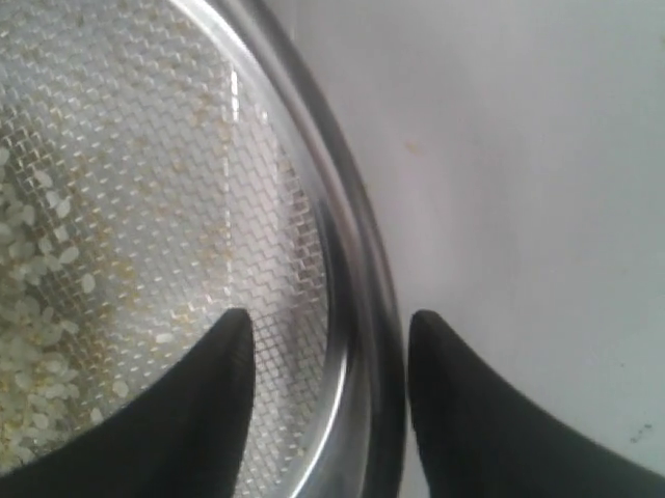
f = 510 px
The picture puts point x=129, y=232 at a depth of 12.3 cm.
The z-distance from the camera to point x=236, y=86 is 11.5 cm.
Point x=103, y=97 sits 11.7 cm from the camera.
